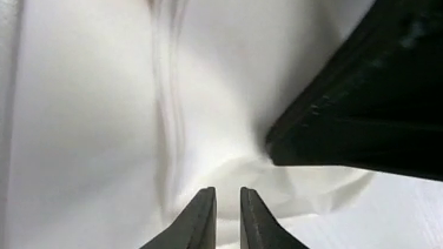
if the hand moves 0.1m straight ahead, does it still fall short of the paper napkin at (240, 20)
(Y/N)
N

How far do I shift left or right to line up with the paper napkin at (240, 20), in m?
Best guess: 0.009m right.

